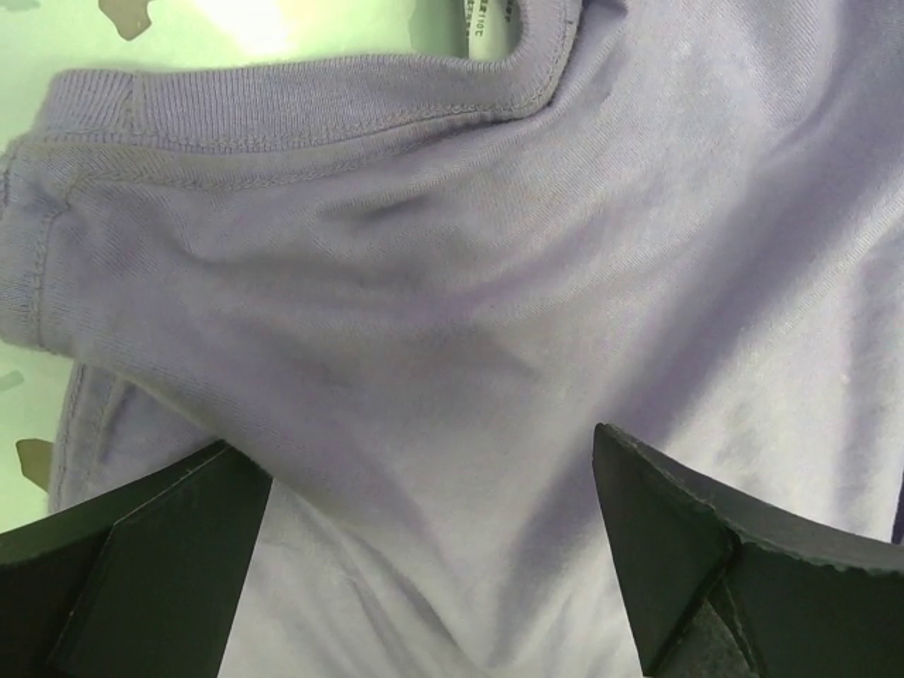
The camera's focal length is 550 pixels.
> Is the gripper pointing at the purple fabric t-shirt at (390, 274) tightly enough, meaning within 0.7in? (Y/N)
N
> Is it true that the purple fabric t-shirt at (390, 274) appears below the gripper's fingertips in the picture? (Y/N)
N.
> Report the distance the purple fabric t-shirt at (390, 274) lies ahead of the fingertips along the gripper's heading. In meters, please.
Something like 0.027m.
